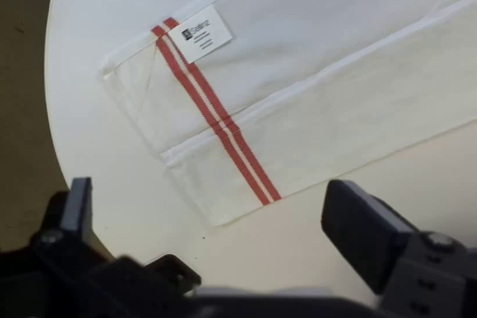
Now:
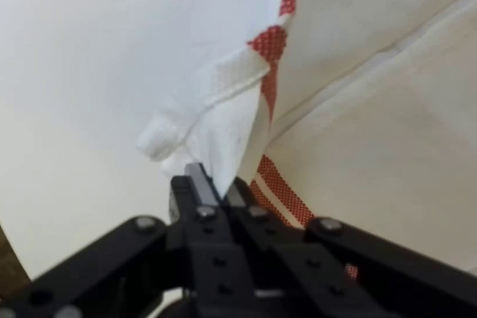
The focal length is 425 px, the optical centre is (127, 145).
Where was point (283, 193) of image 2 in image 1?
[232, 141]
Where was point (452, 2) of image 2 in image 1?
[323, 59]
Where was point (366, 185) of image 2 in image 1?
[272, 138]
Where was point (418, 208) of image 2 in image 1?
[294, 151]
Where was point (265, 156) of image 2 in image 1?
[227, 121]
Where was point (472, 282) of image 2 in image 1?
on the gripper
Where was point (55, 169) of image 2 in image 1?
[105, 120]
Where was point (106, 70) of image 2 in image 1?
[151, 68]
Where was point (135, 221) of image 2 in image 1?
on the gripper
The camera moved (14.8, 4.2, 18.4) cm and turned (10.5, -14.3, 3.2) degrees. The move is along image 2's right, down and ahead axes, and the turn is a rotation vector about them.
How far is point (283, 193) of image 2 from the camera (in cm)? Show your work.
Same point in image 1: (232, 141)
Lens distortion: small
With the camera's turn undone = (232, 141) rotated by (-10.5, 14.3, -3.2) degrees = (359, 214)
Shift in x = 359 - 283 = 76 px
Pixels from centre = 359 - 127 = 232 px
Depth = (focal length × move right - pixels from centre × move ahead) / shift = (425 × 14.8 - 232 × 18.4) / 76 = (6290 - 4268.8) / 76 = 2021.2 / 76 = 26.6 cm
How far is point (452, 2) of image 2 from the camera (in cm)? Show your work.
Same point in image 1: (323, 59)
Lens distortion: small
With the camera's turn undone = (323, 59) rotated by (-10.5, 14.3, -3.2) degrees = (461, 115)
Shift in y = 115 - 2 = 113 px
Pixels from centre = 115 - 145 = -30 px
Depth = (focal length × move down - pixels from centre × move ahead) / shift = (425 × 4.2 - (-30) × 18.4) / 113 = (1785 - (-552)) / 113 = 2337 / 113 = 20.7 cm
